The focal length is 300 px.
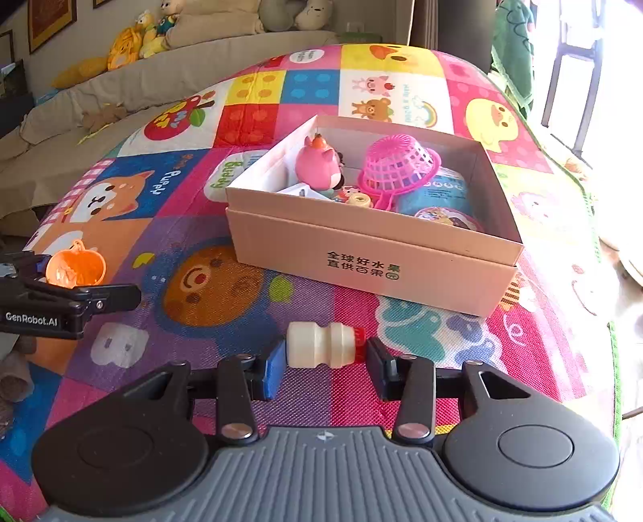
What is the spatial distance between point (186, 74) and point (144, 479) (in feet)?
4.828

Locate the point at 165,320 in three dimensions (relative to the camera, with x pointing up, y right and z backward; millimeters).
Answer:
(-36, -116, -195)

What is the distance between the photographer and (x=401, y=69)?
461 millimetres

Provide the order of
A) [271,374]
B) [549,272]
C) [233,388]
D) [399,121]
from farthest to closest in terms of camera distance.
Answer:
[399,121] → [549,272] → [271,374] → [233,388]

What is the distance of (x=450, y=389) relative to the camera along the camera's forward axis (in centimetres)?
8.8

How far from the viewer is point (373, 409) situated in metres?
0.154

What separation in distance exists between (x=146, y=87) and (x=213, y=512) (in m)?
1.625

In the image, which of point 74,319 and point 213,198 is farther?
point 213,198

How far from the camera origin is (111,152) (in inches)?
17.18

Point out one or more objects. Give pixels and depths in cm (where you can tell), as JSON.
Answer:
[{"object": "cardboard box", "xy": [362, 256], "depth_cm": 19.2}, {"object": "bright patchwork play mat", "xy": [224, 289], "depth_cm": 21.8}, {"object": "blue packet", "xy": [437, 192], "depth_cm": 23.8}, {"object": "pink basket", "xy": [396, 169], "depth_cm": 24.8}, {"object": "red cap", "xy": [359, 345]}]

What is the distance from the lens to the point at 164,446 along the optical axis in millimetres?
46

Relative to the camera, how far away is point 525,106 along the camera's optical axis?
3.490ft

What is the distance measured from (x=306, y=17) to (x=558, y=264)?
128.0cm

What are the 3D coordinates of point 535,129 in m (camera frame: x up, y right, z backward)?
(1.359, 2.011, -2.082)

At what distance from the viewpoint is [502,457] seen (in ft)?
0.140

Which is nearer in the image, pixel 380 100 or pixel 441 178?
pixel 441 178

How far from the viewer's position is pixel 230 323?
0.197 m
